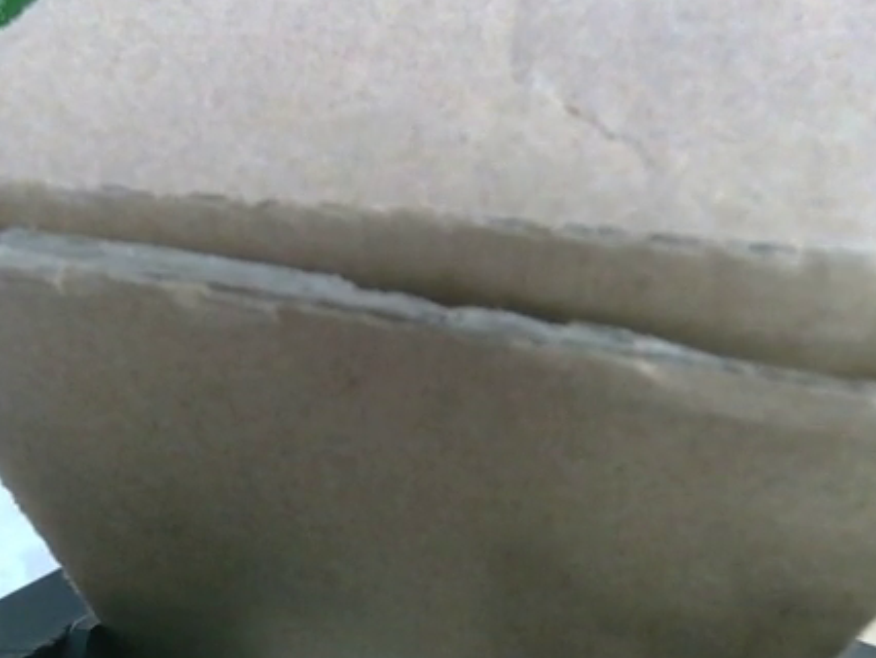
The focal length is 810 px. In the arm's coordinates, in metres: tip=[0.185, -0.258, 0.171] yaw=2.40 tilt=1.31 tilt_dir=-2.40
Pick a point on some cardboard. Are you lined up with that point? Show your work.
Cardboard: at (432, 517)
Where the gripper would land, going straight down: (385, 497)
Gap right in the picture ≈ -0.024 m, ignoring height (the point only appears right of the landing spot because of the viewpoint)
Gap up in the picture ≈ -0.029 m
Picture right, in the arm's axes = (cos(yaw), sin(yaw)) = (cos(2.40), sin(2.40)) = (-0.737, 0.675)
Picture up, in the arm's axes = (-sin(yaw), cos(yaw)) = (-0.675, -0.737)
Move = gap right * picture right + gap up * picture up = -0.024 * (-0.737, 0.675) + (-0.029) * (-0.675, -0.737) = (0.037, 0.005) m
Goal = tip + move = (0.185, -0.258) + (0.037, 0.005) = (0.222, -0.253) m
Length of the move = sqrt(0.037^2 + 0.005^2) = 0.037 m
Lined up (within 0.02 m)? 0.037 >= 0.02, so no
